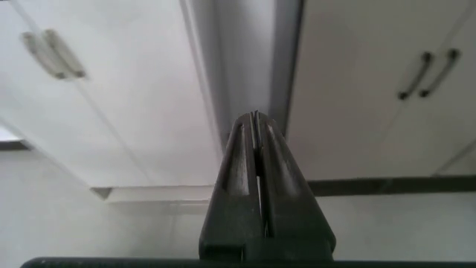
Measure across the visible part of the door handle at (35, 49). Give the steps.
Real size ≈ 11.4 cm
Opposite edges: (23, 33), (59, 78)
Size in the image = √((59 − 23)² + (78 − 33)²) = 58 px
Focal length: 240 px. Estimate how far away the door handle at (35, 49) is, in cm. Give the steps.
Distance from the camera = focal length × real size / size in the image = 240 × 11.4 / 58 = 47.2 cm
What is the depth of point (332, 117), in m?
0.75
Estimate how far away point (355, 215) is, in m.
0.98
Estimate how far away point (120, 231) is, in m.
0.96
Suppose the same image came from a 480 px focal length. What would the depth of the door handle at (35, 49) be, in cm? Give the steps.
Distance from the camera = focal length × real size / size in the image = 480 × 11.4 / 58 = 94.3 cm
